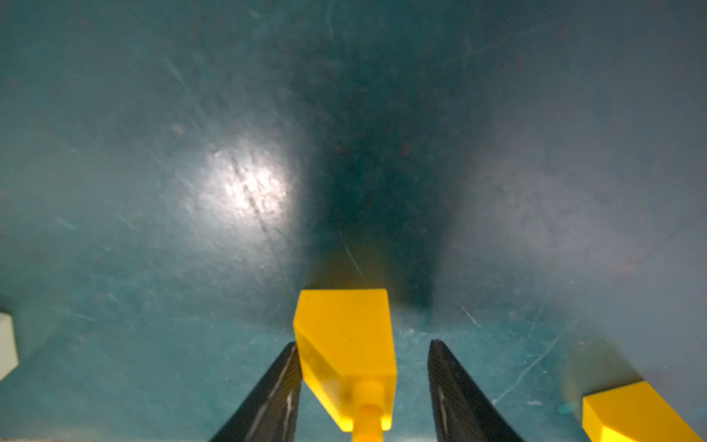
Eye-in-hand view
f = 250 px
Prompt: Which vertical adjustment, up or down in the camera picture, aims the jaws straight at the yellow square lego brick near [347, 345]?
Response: up

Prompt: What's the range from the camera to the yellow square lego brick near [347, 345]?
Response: about 7.5 centimeters

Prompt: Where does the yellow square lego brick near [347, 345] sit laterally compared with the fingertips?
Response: left: 0.4 centimeters

